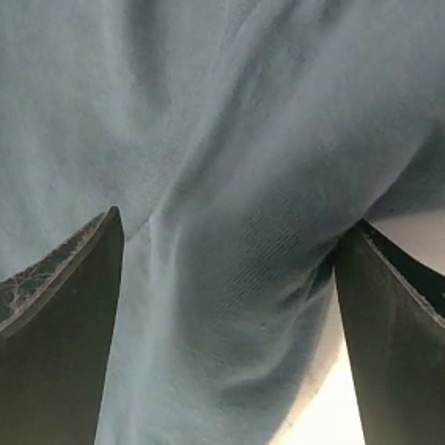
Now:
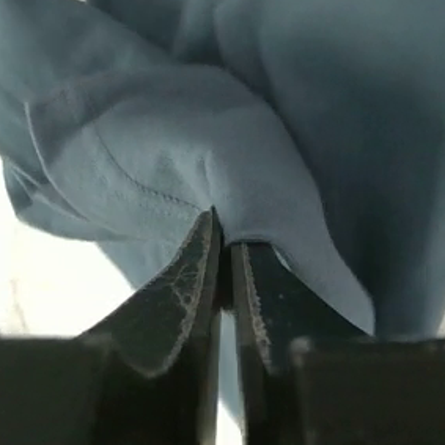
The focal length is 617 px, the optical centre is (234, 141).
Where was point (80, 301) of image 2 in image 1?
out of view
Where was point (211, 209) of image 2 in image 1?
moved
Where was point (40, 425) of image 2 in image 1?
on the gripper
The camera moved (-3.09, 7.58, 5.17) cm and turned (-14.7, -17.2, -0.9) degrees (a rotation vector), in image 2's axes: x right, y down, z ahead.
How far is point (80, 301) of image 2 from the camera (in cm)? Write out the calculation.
Match in image 1: out of view, so can't triangulate
Estimated depth ≈ 42.9 cm
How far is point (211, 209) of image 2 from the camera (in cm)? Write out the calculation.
Match in image 1: it moved, so can't triangulate
Estimated depth ≈ 14.3 cm
